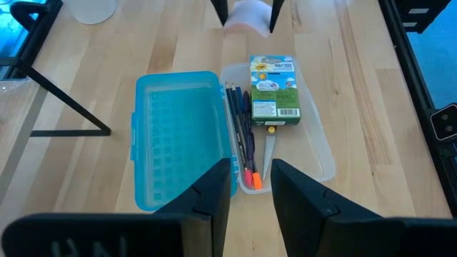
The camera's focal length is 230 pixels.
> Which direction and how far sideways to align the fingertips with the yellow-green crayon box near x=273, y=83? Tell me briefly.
Around 5.7 cm to the right.
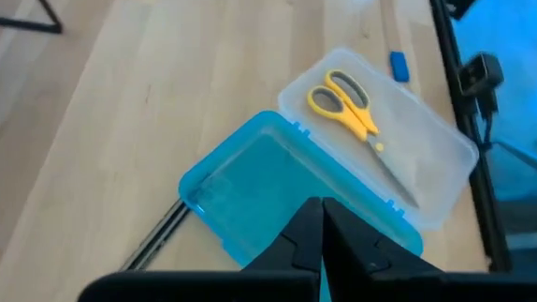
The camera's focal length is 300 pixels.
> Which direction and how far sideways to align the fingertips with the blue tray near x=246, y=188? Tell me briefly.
Around 5.8 cm to the left.
